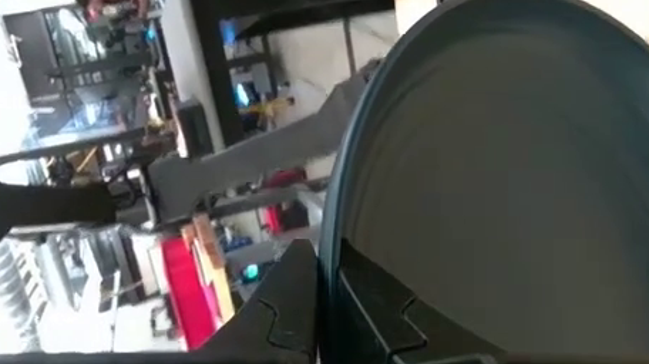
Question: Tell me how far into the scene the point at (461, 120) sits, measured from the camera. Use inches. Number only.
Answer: 5.7

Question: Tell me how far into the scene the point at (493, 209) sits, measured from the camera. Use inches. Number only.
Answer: 5.9

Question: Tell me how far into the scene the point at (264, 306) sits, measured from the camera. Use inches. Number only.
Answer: 2.7

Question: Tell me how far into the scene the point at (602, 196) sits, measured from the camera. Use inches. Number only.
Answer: 6.6

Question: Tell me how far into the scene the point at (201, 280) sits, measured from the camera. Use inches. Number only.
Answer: 88.0

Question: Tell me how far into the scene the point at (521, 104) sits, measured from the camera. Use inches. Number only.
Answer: 6.1

